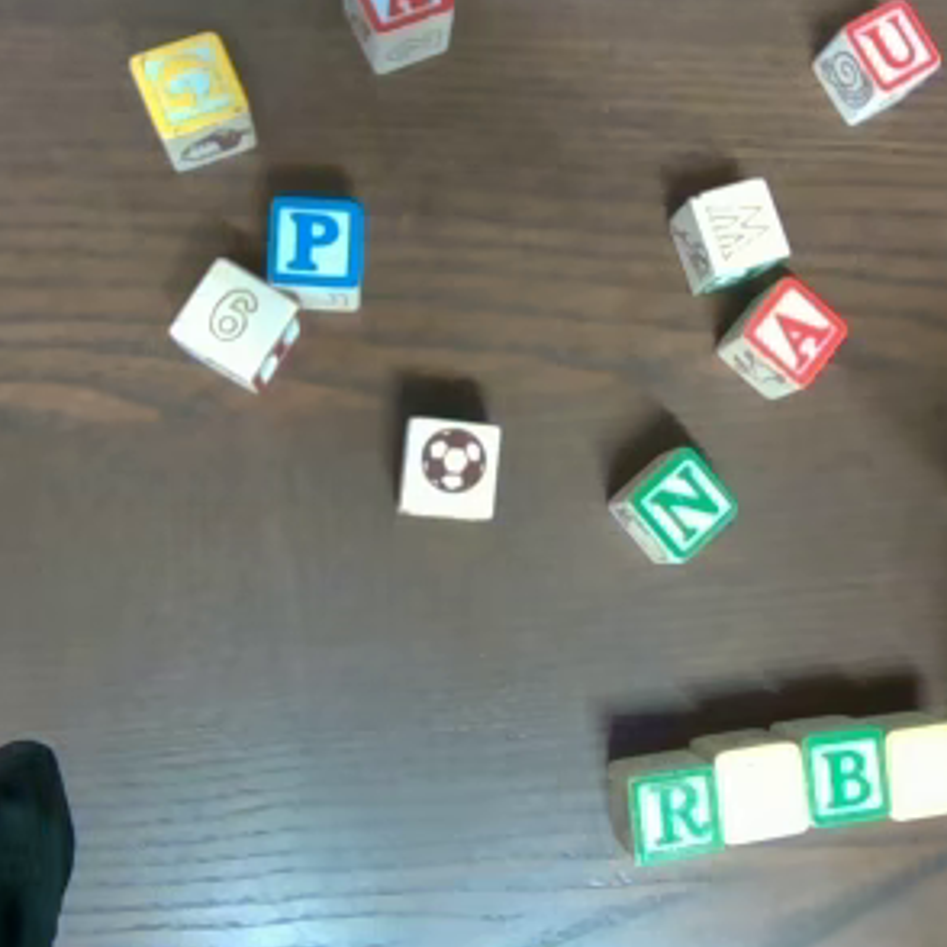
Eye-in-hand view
From the viewpoint of someone standing in front of the camera but facing away from the lens, on which side, right or left, does the block located at (188, 85) sit relative to the red-lettered cube located at (790, 333)?
Answer:
left
Split the photo with one vertical cut so the red-lettered cube located at (790, 333) and the block located at (188, 85) land in different parts: is the block located at (188, 85) in the left or right part?
Answer:
left
